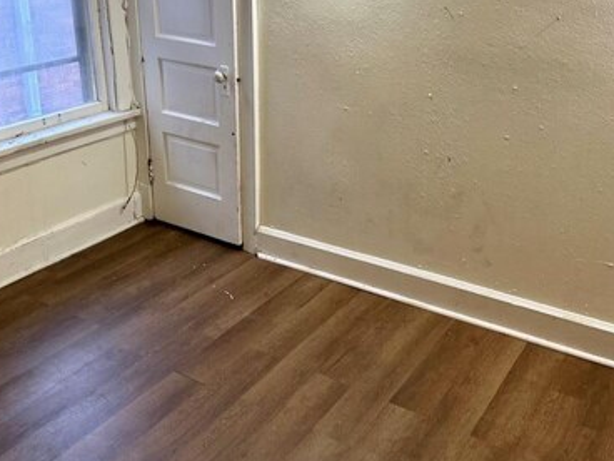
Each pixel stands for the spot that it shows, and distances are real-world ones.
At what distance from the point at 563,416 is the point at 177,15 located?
2.27 meters

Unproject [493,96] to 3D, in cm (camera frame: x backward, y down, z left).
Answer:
(-262, -48, -67)

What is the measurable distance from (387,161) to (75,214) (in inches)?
59.5

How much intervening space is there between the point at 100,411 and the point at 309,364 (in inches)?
28.9

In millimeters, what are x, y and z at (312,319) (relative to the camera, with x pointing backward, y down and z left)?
(-2992, 355, -25)

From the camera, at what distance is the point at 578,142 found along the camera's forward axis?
2.52m

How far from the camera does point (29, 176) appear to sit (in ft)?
10.5

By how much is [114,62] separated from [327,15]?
3.68 feet

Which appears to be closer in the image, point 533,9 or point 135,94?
point 533,9

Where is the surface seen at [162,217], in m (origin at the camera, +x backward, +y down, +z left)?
(-3.78, -0.07, 0.73)

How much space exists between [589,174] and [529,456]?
96 centimetres

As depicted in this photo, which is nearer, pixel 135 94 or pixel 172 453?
pixel 172 453

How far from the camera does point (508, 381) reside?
8.67 feet

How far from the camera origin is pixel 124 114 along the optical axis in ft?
11.5

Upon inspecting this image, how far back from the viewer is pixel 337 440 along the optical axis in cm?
238

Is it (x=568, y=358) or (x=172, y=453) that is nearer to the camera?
(x=172, y=453)

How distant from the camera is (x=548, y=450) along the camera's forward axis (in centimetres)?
233

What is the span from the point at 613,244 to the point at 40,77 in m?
2.42

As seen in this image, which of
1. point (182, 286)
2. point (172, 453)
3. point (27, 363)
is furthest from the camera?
point (182, 286)

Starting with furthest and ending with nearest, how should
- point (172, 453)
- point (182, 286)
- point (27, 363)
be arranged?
point (182, 286) → point (27, 363) → point (172, 453)

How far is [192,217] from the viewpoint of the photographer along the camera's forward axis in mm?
3651

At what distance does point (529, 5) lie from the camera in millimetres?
2431

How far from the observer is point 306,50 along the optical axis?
299 centimetres
